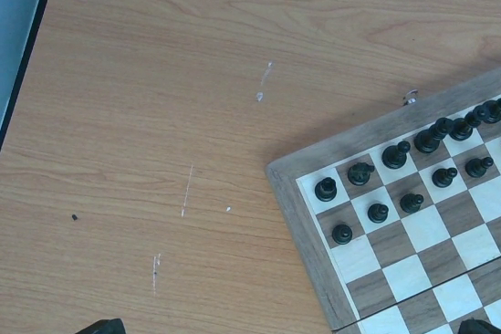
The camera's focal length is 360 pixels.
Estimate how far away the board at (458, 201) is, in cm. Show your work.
Actual size: about 14.2 cm
Endpoints: (417, 102), (484, 263)
Size in pixels = sqrt((484 - 417)^2 + (263 - 102)^2) = 174 px
Distance = focal length * actual size / size in pixels = 360 * 14.2 / 174 = 29.4 cm
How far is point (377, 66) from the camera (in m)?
0.33
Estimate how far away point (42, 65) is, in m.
0.34
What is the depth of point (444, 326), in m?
0.27
